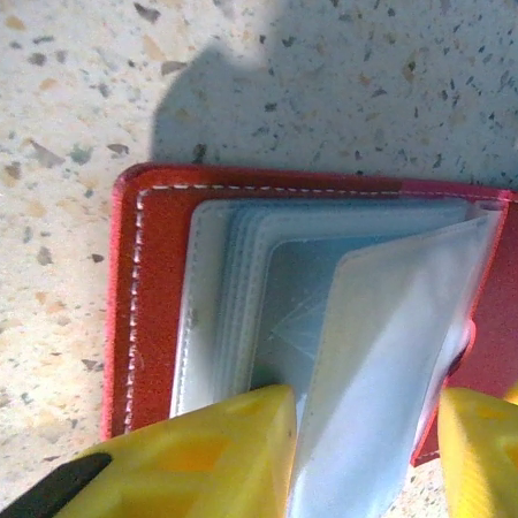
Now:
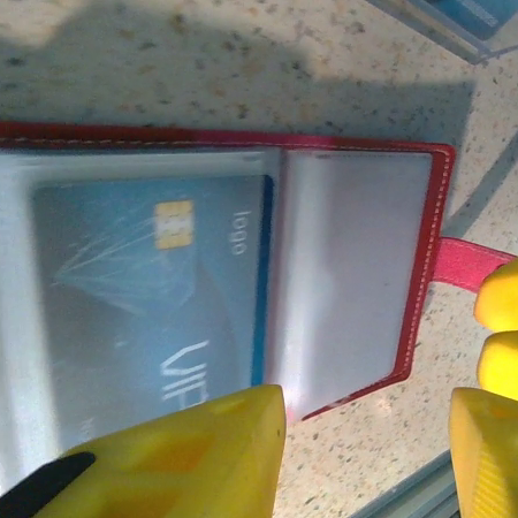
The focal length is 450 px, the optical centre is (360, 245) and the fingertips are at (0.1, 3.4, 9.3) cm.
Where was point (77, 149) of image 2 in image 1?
[317, 199]
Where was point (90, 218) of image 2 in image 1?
[314, 273]
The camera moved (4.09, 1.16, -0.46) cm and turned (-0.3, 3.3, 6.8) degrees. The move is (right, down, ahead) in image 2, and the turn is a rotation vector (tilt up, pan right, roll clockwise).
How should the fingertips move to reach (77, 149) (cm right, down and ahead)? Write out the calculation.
Same point in image 1: (317, 199)
Lens distortion: small
With the camera's turn undone = (317, 199) rotated by (0.3, -3.3, -6.8) degrees = (285, 203)
Shift in x = 285 - 77 = 208 px
Pixels from centre = 285 - 360 = -75 px
Depth = (focal length · move right - pixels from centre · move ahead) / shift = (450 · 4.09 - (-75) · (-0.46)) / 208 = (1840.5 - 34.5) / 208 = 1806 / 208 = 8.7 cm
Right of the camera = (x - centre x) · depth / focal length = (77 - 360) · 8.7 / 450 = -5.5 cm
Down from the camera = (y - centre y) · depth / focal length = (149 - 245) · 8.7 / 450 = -1.9 cm
Offset = (right, down, depth) - fingertips = (-5.5, -1.9, 8.7) - (0.1, 3.4, 9.3) = (-5.6, -5.3, -0.6) cm
Is that point where the fingertips would close? no
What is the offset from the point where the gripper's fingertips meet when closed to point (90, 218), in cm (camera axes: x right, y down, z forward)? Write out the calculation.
Same point in image 1: (314, 273)
Lens distortion: small
With the camera's turn undone = (314, 273) rotated by (0.3, -3.3, -6.8) degrees = (291, 278)
Shift in x = 291 - 90 = 201 px
Pixels from centre = 291 - 360 = -69 px
Depth = (focal length · move right - pixels from centre · move ahead) / shift = (450 · 4.09 - (-69) · (-0.46)) / 201 = (1840.5 - 31.74) / 201 = 1808.76 / 201 = 9.0 cm
Right of the camera = (x - centre x) · depth / focal length = (90 - 360) · 9.0 / 450 = -5.4 cm
Down from the camera = (y - centre y) · depth / focal length = (218 - 245) · 9.0 / 450 = -0.5 cm
Offset = (right, down, depth) - fingertips = (-5.4, -0.5, 9.0) - (0.1, 3.4, 9.3) = (-5.5, -3.9, -0.3) cm
Is that point where the fingertips would close? no
